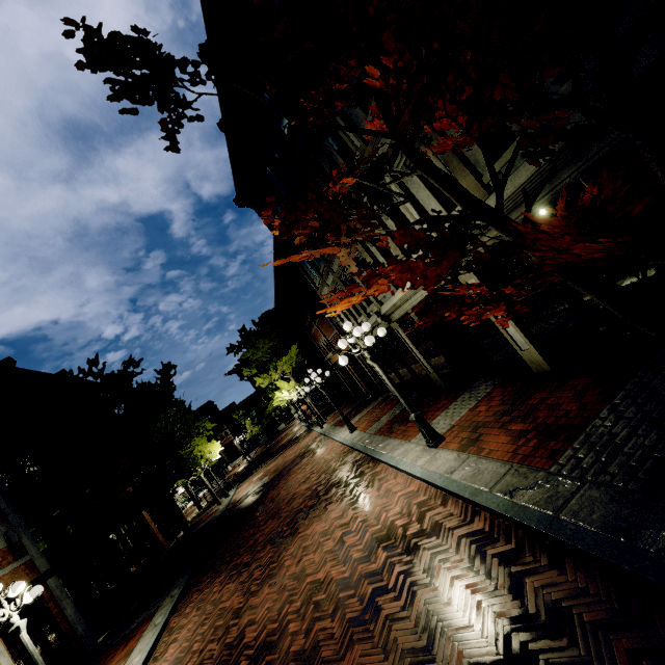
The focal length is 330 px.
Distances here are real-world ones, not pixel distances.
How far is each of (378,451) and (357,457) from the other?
1807 millimetres

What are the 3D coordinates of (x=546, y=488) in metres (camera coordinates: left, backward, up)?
(-2.81, -4.38, -2.06)

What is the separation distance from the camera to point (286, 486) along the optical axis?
15.8 m

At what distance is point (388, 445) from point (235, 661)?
621 centimetres

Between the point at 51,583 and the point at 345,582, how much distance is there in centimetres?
1337

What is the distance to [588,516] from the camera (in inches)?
142

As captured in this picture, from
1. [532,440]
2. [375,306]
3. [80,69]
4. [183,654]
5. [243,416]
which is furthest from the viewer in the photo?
[243,416]

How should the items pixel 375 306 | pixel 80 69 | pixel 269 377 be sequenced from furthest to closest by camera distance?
pixel 269 377 → pixel 375 306 → pixel 80 69

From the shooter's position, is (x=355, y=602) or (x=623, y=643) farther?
(x=355, y=602)

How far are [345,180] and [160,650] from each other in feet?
40.2

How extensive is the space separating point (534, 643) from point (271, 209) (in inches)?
184

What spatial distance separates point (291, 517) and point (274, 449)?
26795 mm

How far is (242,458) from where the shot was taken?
2156 inches

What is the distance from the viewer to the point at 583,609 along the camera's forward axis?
300 centimetres

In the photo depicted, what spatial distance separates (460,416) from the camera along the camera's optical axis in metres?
8.61

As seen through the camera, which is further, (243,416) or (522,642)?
(243,416)

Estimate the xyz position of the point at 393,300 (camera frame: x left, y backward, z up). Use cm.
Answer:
(-206, -1124, 107)

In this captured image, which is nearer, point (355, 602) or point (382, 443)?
point (355, 602)

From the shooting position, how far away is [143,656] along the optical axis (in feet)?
27.8

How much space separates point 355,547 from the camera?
6.61m

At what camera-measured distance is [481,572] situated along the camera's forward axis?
409 centimetres

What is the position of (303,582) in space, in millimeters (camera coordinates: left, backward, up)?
(580, -6746, -5070)

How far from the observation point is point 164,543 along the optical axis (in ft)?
72.1
